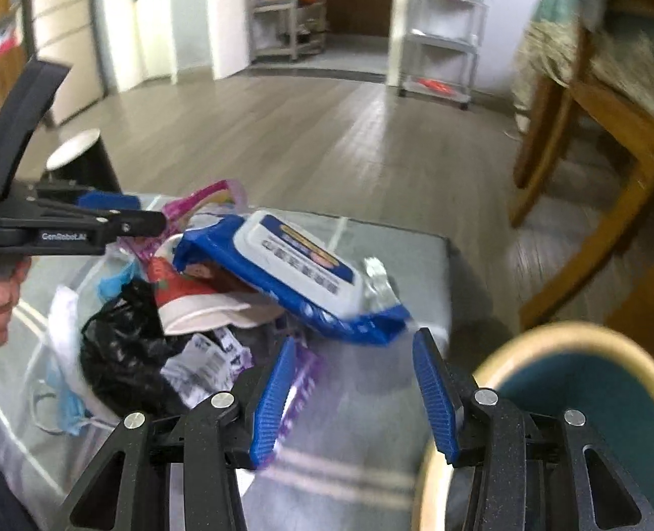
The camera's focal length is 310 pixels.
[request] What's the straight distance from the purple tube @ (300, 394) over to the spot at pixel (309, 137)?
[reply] 0.945 m
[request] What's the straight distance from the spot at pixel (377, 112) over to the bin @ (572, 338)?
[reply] 1.162 m
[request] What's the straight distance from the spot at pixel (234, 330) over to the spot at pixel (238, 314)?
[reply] 0.045 m
